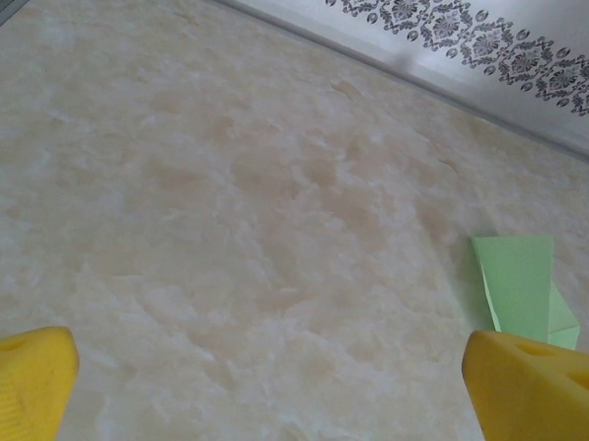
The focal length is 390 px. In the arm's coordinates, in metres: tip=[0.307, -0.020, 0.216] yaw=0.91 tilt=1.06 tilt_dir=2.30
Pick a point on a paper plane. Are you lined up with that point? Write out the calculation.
Paper plane: at (518, 281)
Where the gripper would land if lowered vertically: (173, 418)
Error right in the image ≈ 0.294 m
Error up in the image ≈ 0.119 m
Image right, in the arm's axes = (cos(yaw), sin(yaw)) = (cos(0.91), sin(0.91)) = (0.614, 0.790)
Image up, in the arm's axes = (-sin(yaw), cos(yaw)) = (-0.790, 0.614)
Move = error right × image right + error up × image up = 0.294 × (0.614, 0.790) + 0.119 × (-0.790, 0.614) = (0.087, 0.305) m
Goal = tip + move = (0.307, -0.020) + (0.087, 0.305) = (0.394, 0.285) m
Distance to move = √(0.087² + 0.305²) = 0.317 m
Lined up (within 0.02 m)? 0.317 ≥ 0.02, so no
